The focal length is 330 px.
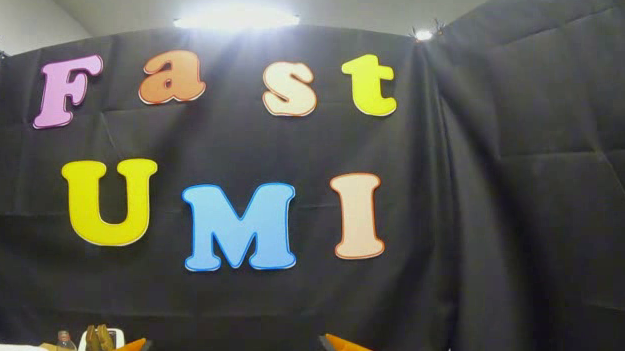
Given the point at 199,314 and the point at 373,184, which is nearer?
the point at 199,314

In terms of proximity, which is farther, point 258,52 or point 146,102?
point 258,52

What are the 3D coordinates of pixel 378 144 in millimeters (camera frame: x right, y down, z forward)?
(238, -126, 1127)

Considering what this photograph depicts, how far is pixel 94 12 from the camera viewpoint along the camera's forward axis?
2109 mm

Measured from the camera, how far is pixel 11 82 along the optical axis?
792mm

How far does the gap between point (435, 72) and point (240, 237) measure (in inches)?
41.45

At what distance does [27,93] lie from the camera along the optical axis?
2.656ft

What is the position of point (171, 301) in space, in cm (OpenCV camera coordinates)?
(-42.2, 44.3, 85.3)

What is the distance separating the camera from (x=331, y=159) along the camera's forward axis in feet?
3.54

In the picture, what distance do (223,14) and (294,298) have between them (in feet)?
8.95

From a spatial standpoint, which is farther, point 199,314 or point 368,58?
point 368,58

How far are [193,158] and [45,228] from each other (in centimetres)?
56.8

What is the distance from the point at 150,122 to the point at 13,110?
0.58 metres

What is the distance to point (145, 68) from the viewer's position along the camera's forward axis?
3.186 feet

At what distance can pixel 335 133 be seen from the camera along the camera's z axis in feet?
3.62

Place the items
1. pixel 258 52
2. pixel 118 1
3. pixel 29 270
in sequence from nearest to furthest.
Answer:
pixel 29 270 < pixel 258 52 < pixel 118 1

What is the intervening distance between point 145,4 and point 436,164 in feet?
8.87

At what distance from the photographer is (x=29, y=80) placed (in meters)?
0.82

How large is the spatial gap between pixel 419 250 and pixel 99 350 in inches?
40.43

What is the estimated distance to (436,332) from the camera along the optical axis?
929 millimetres

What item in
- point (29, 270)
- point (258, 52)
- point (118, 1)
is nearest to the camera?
point (29, 270)

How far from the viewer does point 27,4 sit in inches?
58.18

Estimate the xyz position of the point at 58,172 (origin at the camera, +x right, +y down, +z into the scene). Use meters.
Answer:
(-0.806, -0.035, 0.803)
